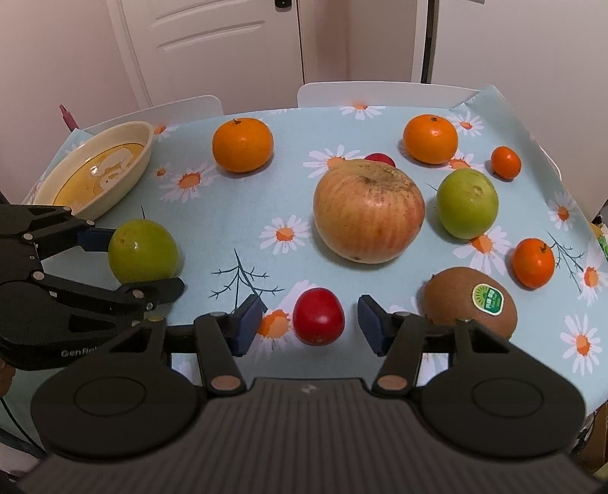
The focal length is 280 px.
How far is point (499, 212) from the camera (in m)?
0.220
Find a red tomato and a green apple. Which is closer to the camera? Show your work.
Red tomato: at (317, 311), depth ≈ 15.1 cm
Green apple: at (467, 198), depth ≈ 17.6 cm
Comparison: 15.1 < 17.6
Closer to the camera: red tomato
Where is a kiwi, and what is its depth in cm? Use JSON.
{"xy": [465, 294], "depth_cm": 13.9}
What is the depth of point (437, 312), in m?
0.149
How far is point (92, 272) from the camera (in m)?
0.206
